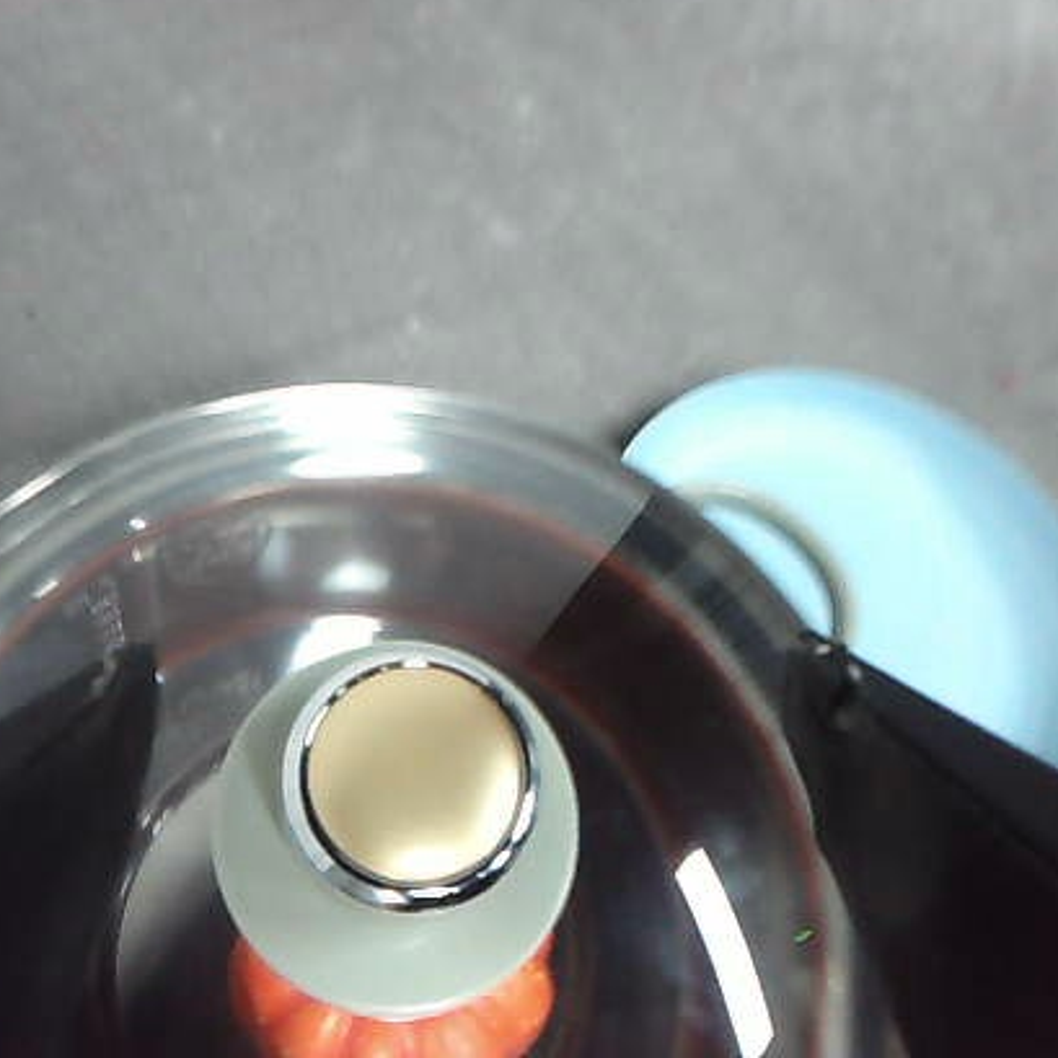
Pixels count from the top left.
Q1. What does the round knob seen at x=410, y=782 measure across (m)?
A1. About 0.039 meters, judging by the image.

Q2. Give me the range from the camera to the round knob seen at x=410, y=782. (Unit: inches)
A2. Somewhere near 8.1 inches.

